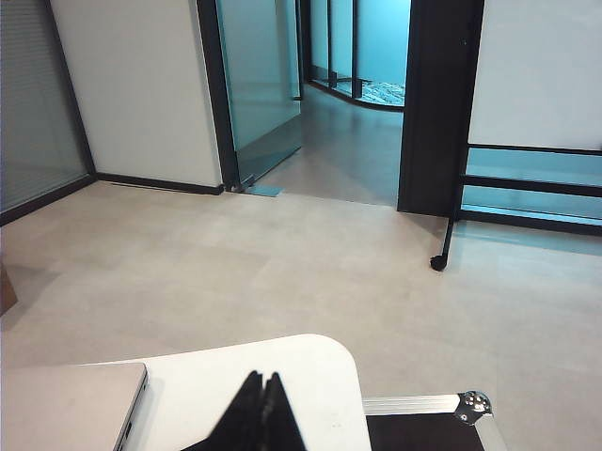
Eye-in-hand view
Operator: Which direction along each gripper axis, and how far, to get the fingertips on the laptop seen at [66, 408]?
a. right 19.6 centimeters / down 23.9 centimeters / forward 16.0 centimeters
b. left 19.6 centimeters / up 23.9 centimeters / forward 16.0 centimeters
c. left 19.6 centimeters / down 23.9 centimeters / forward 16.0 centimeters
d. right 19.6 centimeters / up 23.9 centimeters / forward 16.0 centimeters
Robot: c
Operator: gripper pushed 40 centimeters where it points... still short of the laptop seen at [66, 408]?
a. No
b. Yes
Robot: a
